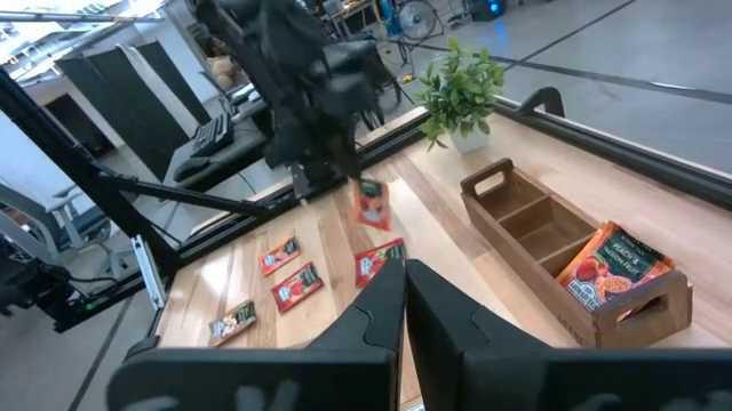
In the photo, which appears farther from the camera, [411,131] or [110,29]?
[110,29]

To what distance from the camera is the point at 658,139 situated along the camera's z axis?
1.711 meters

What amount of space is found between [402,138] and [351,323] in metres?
0.726

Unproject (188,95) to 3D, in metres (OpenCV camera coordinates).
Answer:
(-2.265, -1.426, 4.661)

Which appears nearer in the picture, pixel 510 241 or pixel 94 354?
pixel 510 241

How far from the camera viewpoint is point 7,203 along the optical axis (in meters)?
2.725

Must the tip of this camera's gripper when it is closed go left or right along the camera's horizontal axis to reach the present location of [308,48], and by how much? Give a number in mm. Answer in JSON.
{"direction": "left", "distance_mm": 75}

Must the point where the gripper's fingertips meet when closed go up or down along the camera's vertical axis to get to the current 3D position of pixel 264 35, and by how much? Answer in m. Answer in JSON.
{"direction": "up", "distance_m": 0.199}

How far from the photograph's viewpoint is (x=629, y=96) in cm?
208.8

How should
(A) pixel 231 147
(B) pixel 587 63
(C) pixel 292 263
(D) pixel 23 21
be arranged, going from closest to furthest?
(C) pixel 292 263 → (A) pixel 231 147 → (B) pixel 587 63 → (D) pixel 23 21

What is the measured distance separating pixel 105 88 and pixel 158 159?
0.866 m

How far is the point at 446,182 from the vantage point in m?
0.602

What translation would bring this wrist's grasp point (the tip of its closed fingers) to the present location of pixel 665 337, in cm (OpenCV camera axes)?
(22.4, 8.3, 18.1)

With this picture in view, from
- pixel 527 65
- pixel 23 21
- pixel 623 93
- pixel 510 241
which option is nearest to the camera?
pixel 510 241

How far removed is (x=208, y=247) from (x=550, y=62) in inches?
119.27

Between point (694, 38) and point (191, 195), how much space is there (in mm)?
3007

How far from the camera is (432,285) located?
8.6cm

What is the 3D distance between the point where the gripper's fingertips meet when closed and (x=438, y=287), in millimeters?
25

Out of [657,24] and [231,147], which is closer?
[231,147]

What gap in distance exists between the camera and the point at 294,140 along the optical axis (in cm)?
43.7

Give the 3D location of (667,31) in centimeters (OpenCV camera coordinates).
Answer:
(202.9, -120.1, 249.8)

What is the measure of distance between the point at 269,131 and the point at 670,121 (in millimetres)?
1882

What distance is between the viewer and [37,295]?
0.726 meters

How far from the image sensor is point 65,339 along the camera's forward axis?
8.632ft

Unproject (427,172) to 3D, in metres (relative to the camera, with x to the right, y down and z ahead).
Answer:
(0.104, -0.062, 0.651)

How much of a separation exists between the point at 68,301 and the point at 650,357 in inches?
38.94

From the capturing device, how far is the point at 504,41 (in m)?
3.742
